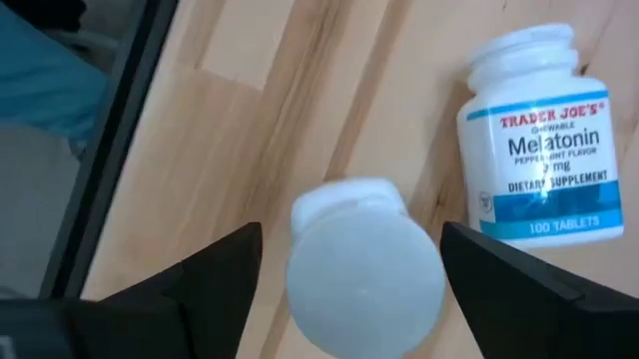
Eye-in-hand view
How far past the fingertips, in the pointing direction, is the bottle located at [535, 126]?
Around 2.1 centimeters

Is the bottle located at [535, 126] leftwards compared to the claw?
No

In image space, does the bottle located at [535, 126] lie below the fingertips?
No

